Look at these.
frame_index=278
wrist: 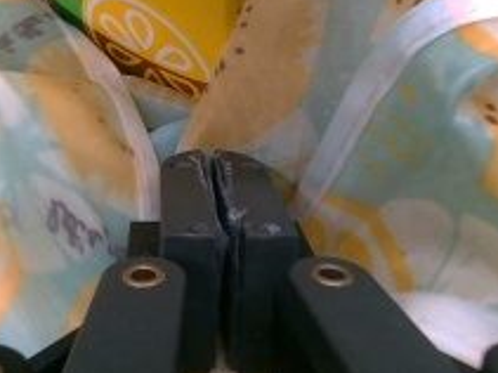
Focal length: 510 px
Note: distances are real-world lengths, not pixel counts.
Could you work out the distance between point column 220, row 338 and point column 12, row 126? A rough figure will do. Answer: 7 centimeters
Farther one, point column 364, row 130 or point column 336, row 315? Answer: point column 364, row 130
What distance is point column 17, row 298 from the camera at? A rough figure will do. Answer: 8 centimeters
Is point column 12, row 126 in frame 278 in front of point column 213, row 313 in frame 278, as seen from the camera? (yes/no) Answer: no
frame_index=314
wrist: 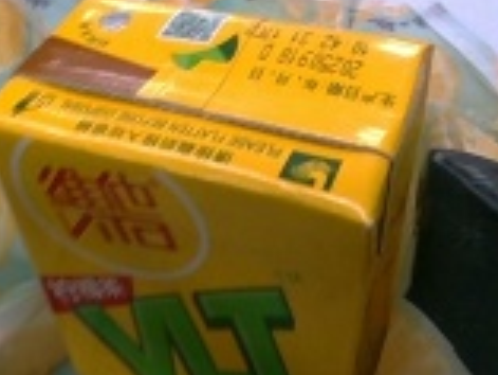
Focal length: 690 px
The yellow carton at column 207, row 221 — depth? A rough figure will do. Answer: 10 centimeters
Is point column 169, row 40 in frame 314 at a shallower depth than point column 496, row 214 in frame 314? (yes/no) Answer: no
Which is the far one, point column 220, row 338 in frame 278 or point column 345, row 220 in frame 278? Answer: point column 345, row 220 in frame 278
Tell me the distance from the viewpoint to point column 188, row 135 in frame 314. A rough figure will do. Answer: 10 centimeters
